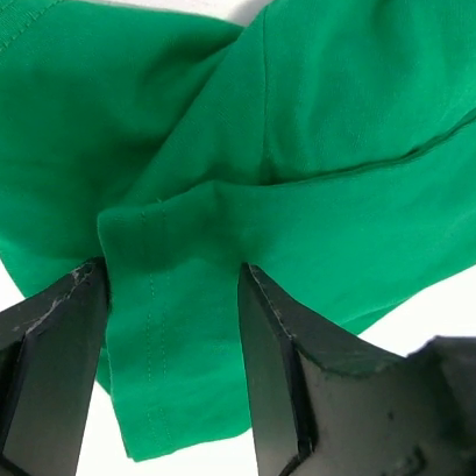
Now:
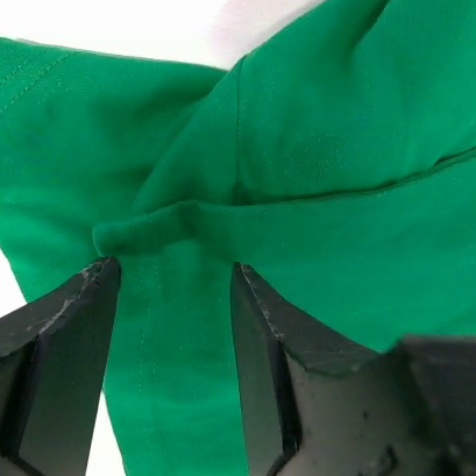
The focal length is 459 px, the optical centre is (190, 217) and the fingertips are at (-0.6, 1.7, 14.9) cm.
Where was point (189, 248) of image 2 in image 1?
[205, 231]
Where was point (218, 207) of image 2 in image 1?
[242, 188]
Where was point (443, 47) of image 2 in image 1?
out of view
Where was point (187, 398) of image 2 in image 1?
[191, 375]
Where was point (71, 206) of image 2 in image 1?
[61, 182]
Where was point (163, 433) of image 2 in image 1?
[165, 410]
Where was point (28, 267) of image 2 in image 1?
[12, 244]
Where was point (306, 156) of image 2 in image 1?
[344, 127]
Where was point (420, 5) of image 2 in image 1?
out of view
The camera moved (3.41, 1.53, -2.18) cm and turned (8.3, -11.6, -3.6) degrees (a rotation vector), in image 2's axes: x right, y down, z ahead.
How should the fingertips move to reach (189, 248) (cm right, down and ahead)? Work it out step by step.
Match in image 1: (205, 231)
Lens distortion: small
Corrected for the turn = (205, 231) rotated by (-8.3, 11.6, 3.6) degrees = (298, 304)
Parallax in x = 298 - 189 = 109 px
Pixels from centre = 298 - 190 = 108 px
Depth = (focal length * move right - pixels from centre * move ahead) / parallax = (459 * 3.41 - 108 * (-2.18)) / 109 = (1565.19 - (-235.44)) / 109 = 1800.63 / 109 = 16.5 cm
Right of the camera = (x - centre x) * depth / focal length = (189 - 190) * 16.5 / 459 = 0.0 cm
Down from the camera = (y - centre y) * depth / focal length = (248 - 217) * 16.5 / 459 = 1.1 cm
From the fingertips = (right, down, depth) - fingertips = (0.0, 1.1, 16.5) - (-0.6, 1.7, 14.9) = (0.6, -0.6, 1.6) cm
Between the fingers? maybe
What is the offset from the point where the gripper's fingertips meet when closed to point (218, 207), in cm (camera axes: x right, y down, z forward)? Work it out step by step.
Match in image 1: (242, 188)
Lens distortion: small
Corrected for the turn = (242, 188) rotated by (-8.3, 11.6, 3.6) degrees = (340, 262)
Parallax in x = 340 - 218 = 122 px
Pixels from centre = 340 - 190 = 150 px
Depth = (focal length * move right - pixels from centre * move ahead) / parallax = (459 * 3.41 - 150 * (-2.18)) / 122 = (1565.19 - (-327)) / 122 = 1892.19 / 122 = 15.5 cm
Right of the camera = (x - centre x) * depth / focal length = (218 - 190) * 15.5 / 459 = 0.9 cm
Down from the camera = (y - centre y) * depth / focal length = (207 - 217) * 15.5 / 459 = -0.3 cm
From the fingertips = (right, down, depth) - fingertips = (0.9, -0.3, 15.5) - (-0.6, 1.7, 14.9) = (1.5, -2.0, 0.6) cm
Between the fingers? no
